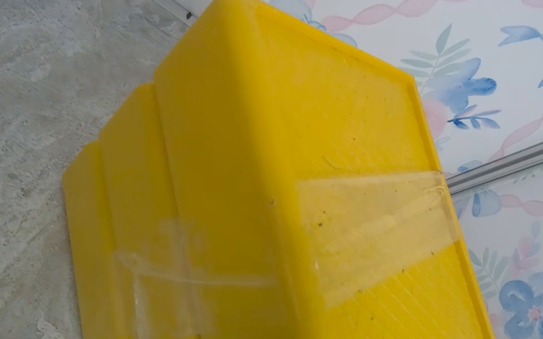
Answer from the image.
Operator: What's the range from the camera to the spot at (523, 62) (centimetres)?
Robot: 55.3 cm.
Operator: Need to know the nearer one: the spot at (114, 287) or the spot at (486, 189).
Robot: The spot at (114, 287).
Operator: Could you estimate how far the spot at (44, 135) is from the camera (centimetres)?
Robot: 31.8 cm.
